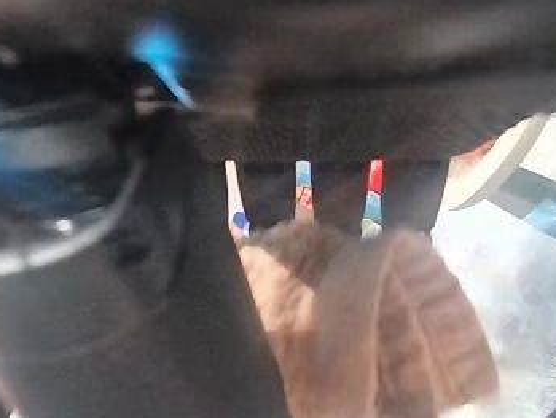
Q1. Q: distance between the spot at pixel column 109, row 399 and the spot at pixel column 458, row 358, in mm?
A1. Just about 70 millimetres.

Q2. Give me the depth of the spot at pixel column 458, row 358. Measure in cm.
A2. 9.5 centimetres, roughly.

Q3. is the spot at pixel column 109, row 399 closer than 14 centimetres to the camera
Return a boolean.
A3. True

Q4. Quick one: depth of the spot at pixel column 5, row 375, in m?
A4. Around 0.058 metres.

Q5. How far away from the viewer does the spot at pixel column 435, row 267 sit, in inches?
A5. It's about 4.0 inches away.

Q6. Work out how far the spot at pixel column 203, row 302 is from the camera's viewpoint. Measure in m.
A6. 0.062 metres from the camera.

